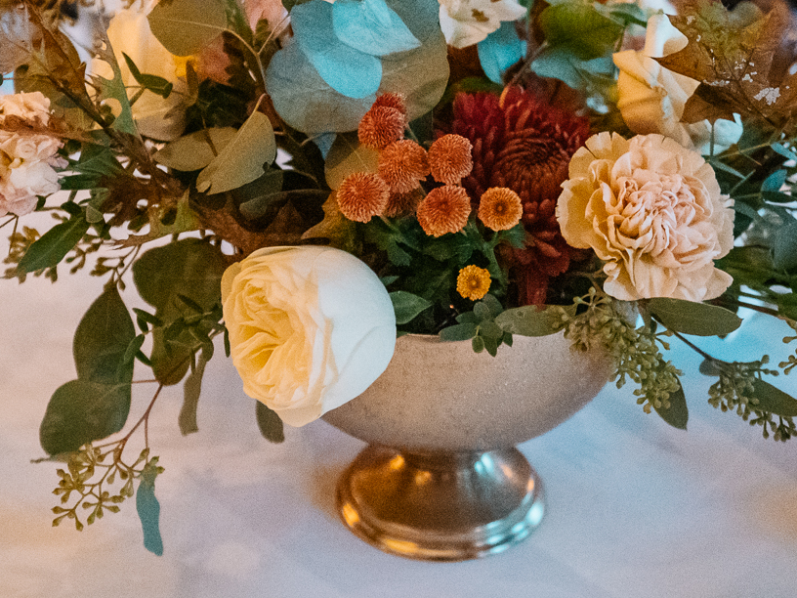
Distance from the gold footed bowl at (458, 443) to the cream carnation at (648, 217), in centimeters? 16.7 centimeters
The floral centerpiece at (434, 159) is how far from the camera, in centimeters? 75.7 centimeters
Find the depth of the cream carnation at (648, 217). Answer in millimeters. 748 millimeters
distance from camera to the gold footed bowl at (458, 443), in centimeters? 85.7 centimeters
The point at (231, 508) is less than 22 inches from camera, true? no
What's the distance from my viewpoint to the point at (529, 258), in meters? 0.803 meters
